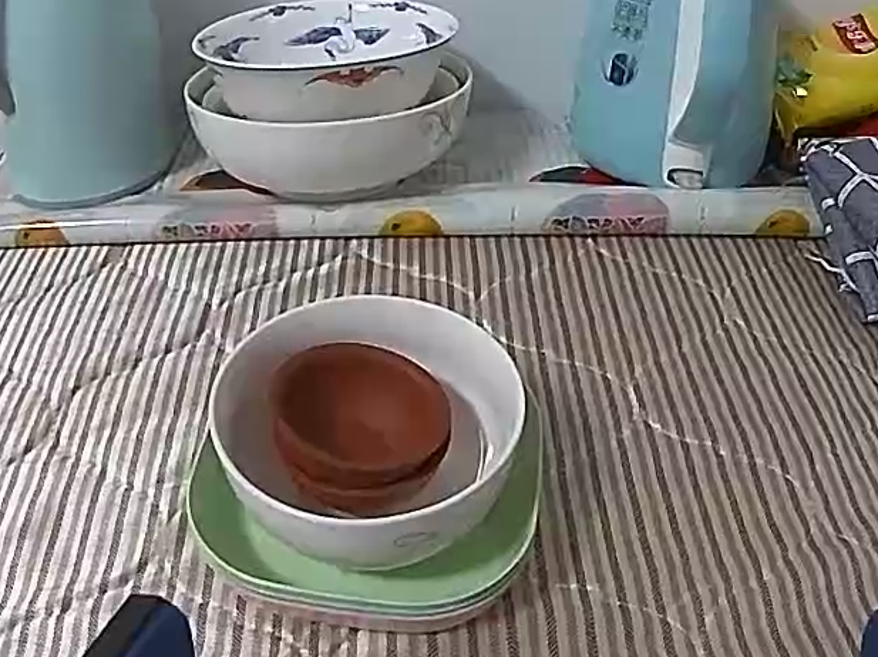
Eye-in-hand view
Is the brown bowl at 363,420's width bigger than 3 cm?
yep
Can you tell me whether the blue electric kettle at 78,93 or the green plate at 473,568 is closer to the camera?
the green plate
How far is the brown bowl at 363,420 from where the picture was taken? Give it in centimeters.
35 cm
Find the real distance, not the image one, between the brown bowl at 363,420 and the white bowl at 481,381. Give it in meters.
0.05 m
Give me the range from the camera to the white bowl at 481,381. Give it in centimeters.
36 cm
